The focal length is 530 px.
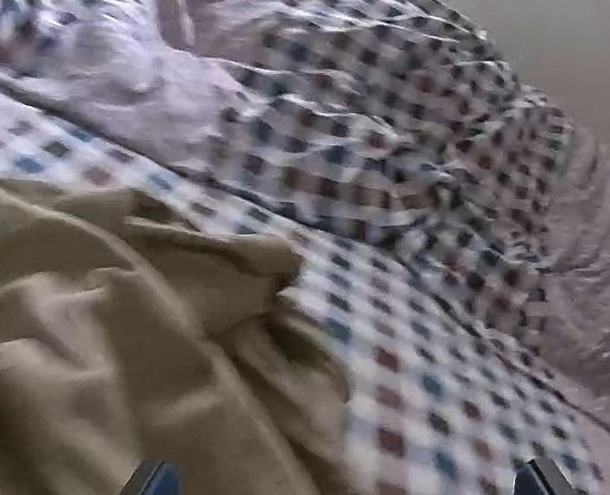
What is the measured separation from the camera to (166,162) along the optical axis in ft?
1.74

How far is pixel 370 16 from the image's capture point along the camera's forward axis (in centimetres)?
77.1

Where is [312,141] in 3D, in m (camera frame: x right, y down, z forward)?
(0.008, -0.130, 0.641)

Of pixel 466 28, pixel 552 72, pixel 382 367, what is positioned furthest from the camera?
pixel 552 72

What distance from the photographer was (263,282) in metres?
0.30

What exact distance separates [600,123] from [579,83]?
0.12 meters

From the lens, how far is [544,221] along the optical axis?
0.84m

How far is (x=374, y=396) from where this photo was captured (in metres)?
0.38

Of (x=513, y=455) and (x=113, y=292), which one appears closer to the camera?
(x=113, y=292)

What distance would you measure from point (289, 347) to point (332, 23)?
0.57 metres

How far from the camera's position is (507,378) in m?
0.57

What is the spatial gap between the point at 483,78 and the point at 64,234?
0.79m

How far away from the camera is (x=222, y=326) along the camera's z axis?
277 millimetres

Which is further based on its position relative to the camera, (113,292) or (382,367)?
(382,367)

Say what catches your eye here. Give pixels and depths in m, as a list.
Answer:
- beige garment [52,376]: 0.179 m
- rumpled quilt [353,101]: 0.718 m
- bed [439,419]: 0.406 m

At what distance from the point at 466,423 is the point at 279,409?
0.24m

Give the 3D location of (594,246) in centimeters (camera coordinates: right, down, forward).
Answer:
(48.7, -1.5, 80.4)

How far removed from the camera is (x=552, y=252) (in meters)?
0.80
